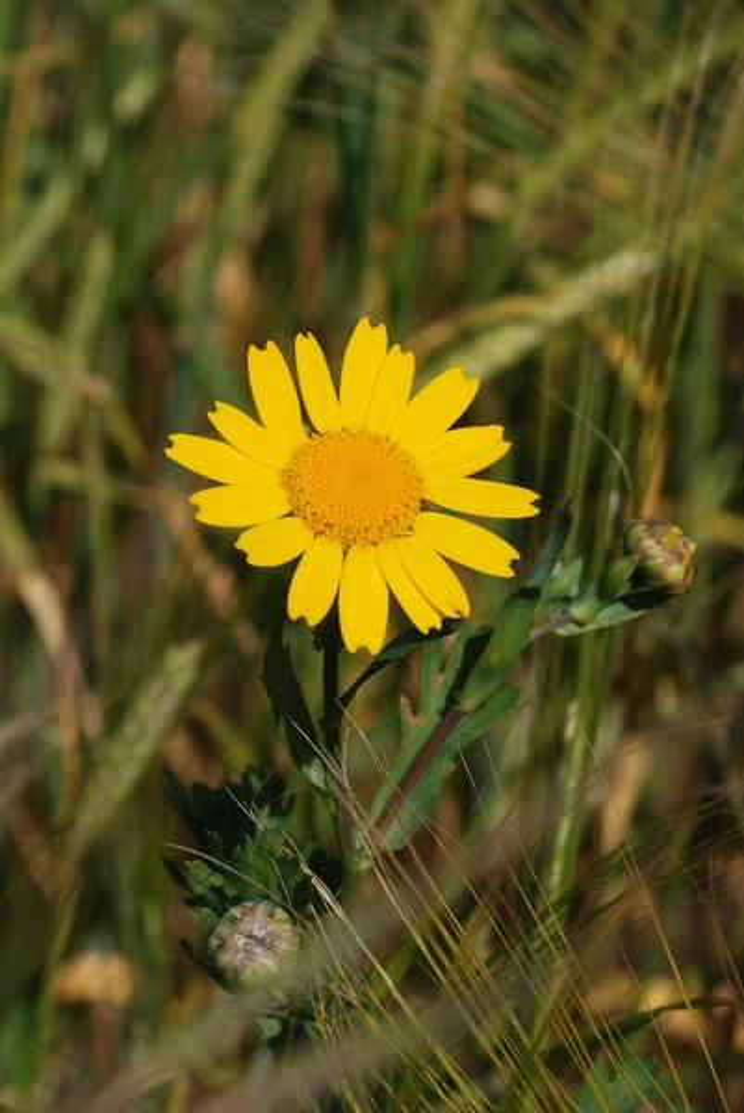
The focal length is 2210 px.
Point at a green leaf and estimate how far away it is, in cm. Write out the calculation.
Pixel: (525, 603)
Endpoints: (490, 681), (568, 507)
Apparent size = sqrt((568 - 490)**2 + (681 - 507)**2) = 191 px
Physical size ~ 2.3 cm
Distance from the camera = focal length * physical size / apparent size = 2210 * 2.3 / 191 = 26.6 cm
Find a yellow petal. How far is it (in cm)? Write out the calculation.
Pixel: (481, 498)
Endpoints: (422, 488), (538, 507)
Apparent size = sqrt((538 - 422)**2 + (507 - 488)**2) = 118 px
Physical size ~ 1.4 cm
Distance from the camera = focal length * physical size / apparent size = 2210 * 1.4 / 118 = 26.2 cm
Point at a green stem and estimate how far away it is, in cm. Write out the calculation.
Pixel: (331, 683)
Endpoints: (333, 609), (333, 755)
Apparent size = 755 - 609 = 146 px
Physical size ~ 1.8 cm
Distance from the camera = focal length * physical size / apparent size = 2210 * 1.8 / 146 = 27.2 cm
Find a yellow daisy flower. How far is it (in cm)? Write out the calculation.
Pixel: (357, 485)
Endpoints: (216, 403), (513, 574)
Apparent size = sqrt((513 - 216)**2 + (574 - 403)**2) = 343 px
Physical size ~ 4.1 cm
Distance from the camera = focal length * physical size / apparent size = 2210 * 4.1 / 343 = 26.4 cm
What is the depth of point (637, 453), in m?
0.306
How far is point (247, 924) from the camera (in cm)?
25.6
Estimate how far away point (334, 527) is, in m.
0.259
